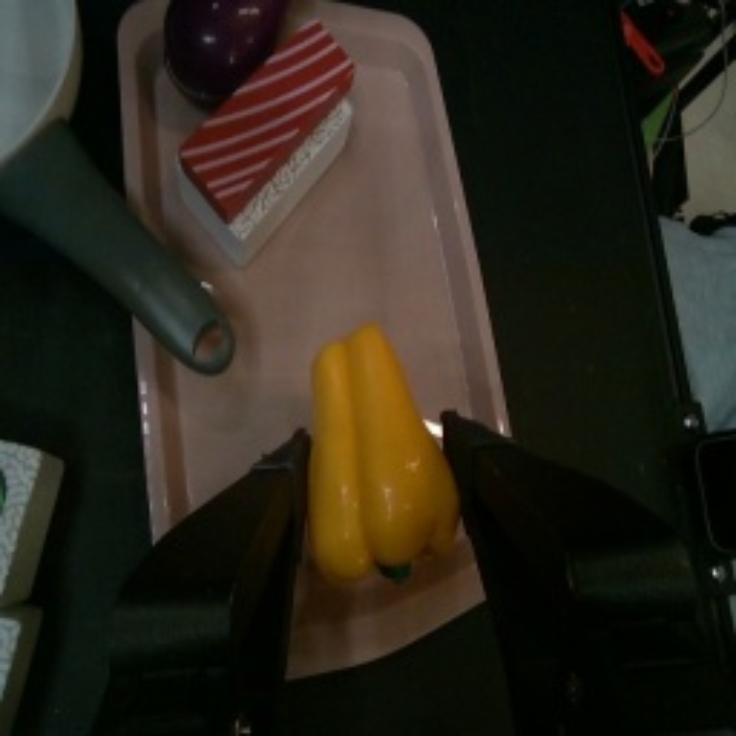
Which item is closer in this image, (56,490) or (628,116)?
(56,490)

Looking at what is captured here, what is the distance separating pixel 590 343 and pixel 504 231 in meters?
0.063

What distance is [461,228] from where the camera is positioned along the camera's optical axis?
0.705 feet

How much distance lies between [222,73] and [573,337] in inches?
7.44

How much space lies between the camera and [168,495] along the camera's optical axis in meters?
0.160

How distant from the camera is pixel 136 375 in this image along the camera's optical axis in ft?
0.568

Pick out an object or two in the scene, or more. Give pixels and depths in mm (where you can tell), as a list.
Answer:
- orange-yellow squash [380,455]
- pale-pink plate [432,260]: 217 mm
- grey funnel-like cup [119,245]: 154 mm

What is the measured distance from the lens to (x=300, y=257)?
20.0cm

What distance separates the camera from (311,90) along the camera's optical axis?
18.1cm

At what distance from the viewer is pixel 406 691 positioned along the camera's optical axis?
179 millimetres

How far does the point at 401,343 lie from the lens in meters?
0.205

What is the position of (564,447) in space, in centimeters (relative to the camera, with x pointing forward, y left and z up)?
(21.8, -9.5, -2.7)

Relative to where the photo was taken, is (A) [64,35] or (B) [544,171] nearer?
(A) [64,35]

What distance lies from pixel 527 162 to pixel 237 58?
15.5cm

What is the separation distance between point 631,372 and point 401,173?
0.145 m

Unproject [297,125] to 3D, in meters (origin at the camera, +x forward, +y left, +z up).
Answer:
(0.177, 0.028, 0.073)

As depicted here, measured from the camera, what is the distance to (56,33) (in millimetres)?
170

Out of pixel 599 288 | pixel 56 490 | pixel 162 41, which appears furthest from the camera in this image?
pixel 599 288
